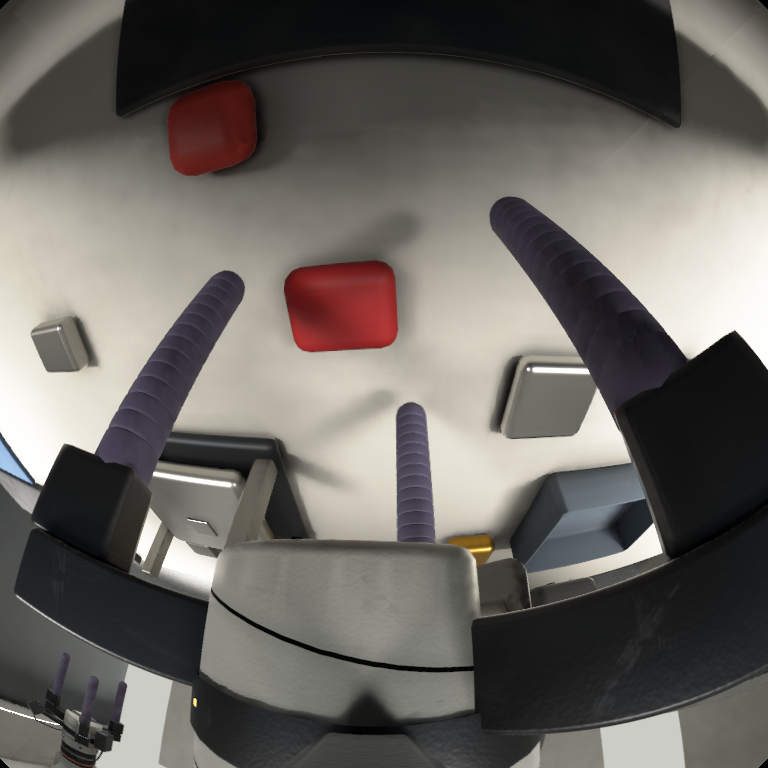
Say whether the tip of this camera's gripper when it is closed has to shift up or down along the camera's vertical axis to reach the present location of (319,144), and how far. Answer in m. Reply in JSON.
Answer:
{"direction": "up", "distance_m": 0.079}

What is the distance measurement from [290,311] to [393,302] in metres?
0.05

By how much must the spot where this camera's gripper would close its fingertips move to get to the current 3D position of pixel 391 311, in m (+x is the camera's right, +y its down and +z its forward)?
(0.005, -0.002, 0.013)

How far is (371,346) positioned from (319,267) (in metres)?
0.05

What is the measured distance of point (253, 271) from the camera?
0.16 m

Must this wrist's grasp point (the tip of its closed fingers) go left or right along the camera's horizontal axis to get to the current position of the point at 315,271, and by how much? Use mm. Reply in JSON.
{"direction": "left", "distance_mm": 30}

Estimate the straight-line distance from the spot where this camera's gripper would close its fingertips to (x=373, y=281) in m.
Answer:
0.01

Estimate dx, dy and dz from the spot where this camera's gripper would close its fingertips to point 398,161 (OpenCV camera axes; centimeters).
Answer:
(0.9, -7.1, -1.2)

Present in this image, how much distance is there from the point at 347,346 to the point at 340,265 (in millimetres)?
40

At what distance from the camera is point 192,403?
211 millimetres

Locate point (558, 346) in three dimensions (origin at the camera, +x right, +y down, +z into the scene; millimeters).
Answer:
(108, -23, 180)

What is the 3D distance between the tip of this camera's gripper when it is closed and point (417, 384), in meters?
0.07

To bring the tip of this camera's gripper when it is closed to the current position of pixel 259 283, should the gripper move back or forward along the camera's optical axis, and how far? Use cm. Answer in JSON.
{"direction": "forward", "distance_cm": 2.4}

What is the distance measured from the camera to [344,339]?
15.6cm

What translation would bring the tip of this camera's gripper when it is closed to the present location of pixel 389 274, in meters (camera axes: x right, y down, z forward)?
(0.004, -0.018, 0.004)

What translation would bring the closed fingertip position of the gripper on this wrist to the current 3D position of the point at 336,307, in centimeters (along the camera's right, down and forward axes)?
(-2.0, -0.3, 0.9)

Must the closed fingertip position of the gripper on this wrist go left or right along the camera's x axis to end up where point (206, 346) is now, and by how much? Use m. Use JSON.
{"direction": "left", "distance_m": 0.056}

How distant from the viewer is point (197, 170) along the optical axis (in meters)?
0.11

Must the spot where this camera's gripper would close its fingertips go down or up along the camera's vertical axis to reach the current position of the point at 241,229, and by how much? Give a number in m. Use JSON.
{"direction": "up", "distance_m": 0.048}

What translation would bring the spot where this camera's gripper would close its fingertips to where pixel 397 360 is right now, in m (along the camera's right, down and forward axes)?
(0.010, 0.019, 0.051)
